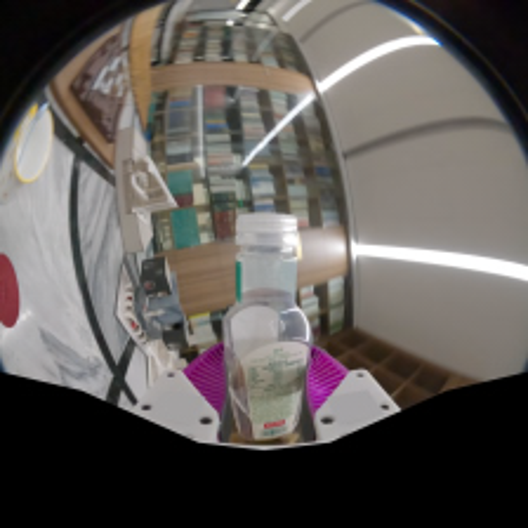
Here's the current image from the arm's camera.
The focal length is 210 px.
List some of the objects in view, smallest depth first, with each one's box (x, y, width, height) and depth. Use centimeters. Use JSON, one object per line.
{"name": "book", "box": [167, 170, 26, 26], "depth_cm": 204.9}
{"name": "book", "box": [170, 207, 30, 43], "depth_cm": 212.9}
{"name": "book", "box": [193, 184, 14, 21], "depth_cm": 213.9}
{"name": "book", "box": [212, 191, 24, 14], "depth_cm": 226.0}
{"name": "book", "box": [214, 210, 22, 30], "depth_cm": 229.4}
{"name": "book", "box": [189, 314, 21, 16], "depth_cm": 230.1}
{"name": "book", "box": [255, 198, 21, 14], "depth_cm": 242.7}
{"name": "book", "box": [288, 184, 21, 14], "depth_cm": 255.9}
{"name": "book", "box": [328, 276, 16, 14], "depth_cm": 303.2}
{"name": "book", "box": [328, 290, 16, 16], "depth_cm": 306.1}

